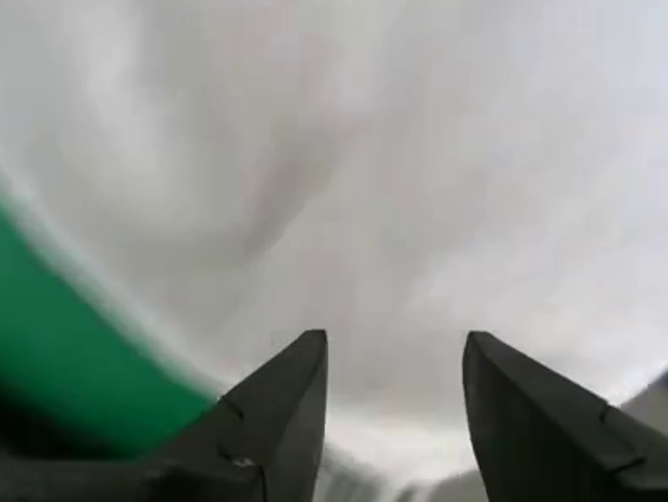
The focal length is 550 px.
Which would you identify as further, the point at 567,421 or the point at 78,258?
the point at 78,258

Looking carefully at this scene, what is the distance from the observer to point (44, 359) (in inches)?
6.06

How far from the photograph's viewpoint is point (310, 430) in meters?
0.09

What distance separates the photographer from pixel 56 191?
0.13 meters

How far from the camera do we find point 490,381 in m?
0.09

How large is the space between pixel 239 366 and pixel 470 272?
72 millimetres

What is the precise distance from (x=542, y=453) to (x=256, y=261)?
0.09m

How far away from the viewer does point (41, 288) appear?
0.466ft

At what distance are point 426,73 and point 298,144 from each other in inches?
1.30

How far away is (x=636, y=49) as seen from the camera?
125 millimetres

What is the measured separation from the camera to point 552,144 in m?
0.13

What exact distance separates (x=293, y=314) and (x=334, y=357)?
0.81 inches

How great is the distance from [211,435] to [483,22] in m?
0.10

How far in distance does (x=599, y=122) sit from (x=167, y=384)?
5.46 inches

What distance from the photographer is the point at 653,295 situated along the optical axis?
16.2cm

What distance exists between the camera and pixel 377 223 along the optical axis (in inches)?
5.55

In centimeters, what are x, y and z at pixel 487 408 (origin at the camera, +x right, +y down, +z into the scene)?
(2.5, 2.6, 8.9)

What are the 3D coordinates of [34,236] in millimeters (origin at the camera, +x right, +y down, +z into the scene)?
(-75, -4, 134)

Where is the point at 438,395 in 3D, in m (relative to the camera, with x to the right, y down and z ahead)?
(0.033, 0.046, 0.174)

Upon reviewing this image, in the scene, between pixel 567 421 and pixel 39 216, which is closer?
pixel 567 421
